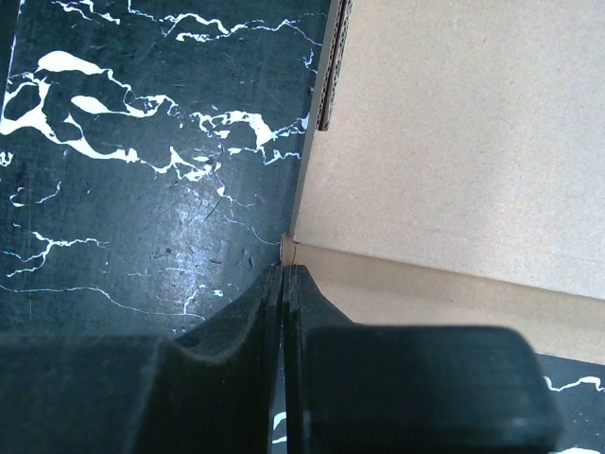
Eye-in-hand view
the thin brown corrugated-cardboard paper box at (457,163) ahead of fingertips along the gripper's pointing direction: 41 millimetres
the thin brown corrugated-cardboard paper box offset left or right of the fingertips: right 75 millimetres
